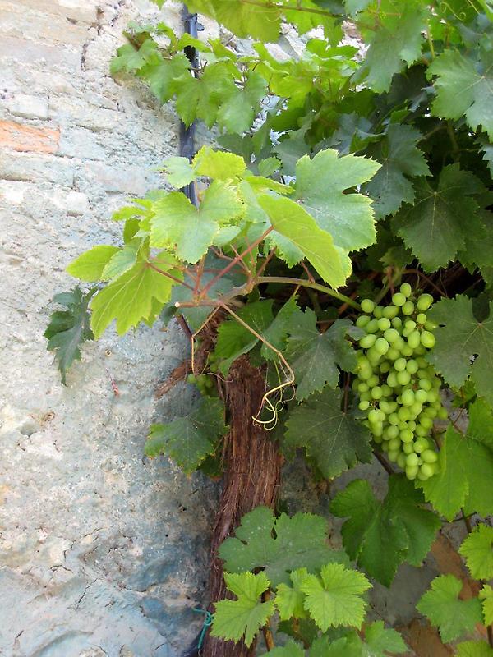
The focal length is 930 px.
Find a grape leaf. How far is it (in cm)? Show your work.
Position in the image: (278, 548)
Opposite edges: (219, 548), (341, 551)
Size in the image = sqrt((341 - 219)^2 + (551 - 548)^2) = 122 px
Physical size ≈ 13.0 cm
Depth = focal length * physical size / size in the image = 930 * 13.0 / 122 = 99.1 cm
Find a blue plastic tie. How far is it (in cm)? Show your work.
Position in the image: (205, 626)
Opposite edges: (199, 650), (205, 609)
Size in the image = sqrt((205 - 199)^2 + (650 - 609)^2) = 41 px
Physical size ≈ 4.7 cm
Depth = focal length * physical size / size in the image = 930 * 4.7 / 41 = 106.6 cm
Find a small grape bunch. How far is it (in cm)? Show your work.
Position in the image: (399, 381)
Opposite edges: (393, 296), (411, 478)
Size in the image = sqrt((411 - 393)^2 + (478 - 296)^2) = 183 px
Physical size ≈ 19.3 cm
Depth = focal length * physical size / size in the image = 930 * 19.3 / 183 = 98.1 cm
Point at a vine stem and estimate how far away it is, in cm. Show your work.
Position in the image: (311, 287)
Opposite edges: (258, 277), (361, 306)
Size in the image = sqrt((361 - 258)^2 + (306 - 277)^2) = 107 px
Physical size ≈ 11.2 cm
Depth = focal length * physical size / size in the image = 930 * 11.2 / 107 = 97.3 cm
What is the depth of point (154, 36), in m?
1.341
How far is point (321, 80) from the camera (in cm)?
116.0
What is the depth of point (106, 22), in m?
1.328
